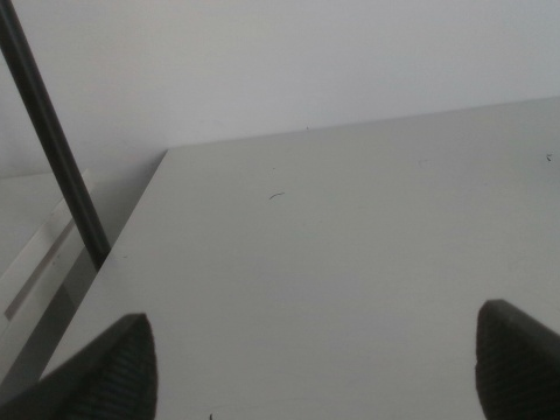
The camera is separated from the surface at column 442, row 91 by 60.7cm.
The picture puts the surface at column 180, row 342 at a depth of 36.2cm.
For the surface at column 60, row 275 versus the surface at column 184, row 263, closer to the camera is the surface at column 184, row 263.
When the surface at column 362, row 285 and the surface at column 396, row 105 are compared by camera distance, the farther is the surface at column 396, row 105.
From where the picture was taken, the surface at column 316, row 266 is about 40.6cm away.
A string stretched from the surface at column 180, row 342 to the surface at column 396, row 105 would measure 39.2cm.
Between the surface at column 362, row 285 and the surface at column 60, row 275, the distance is 31.3cm.
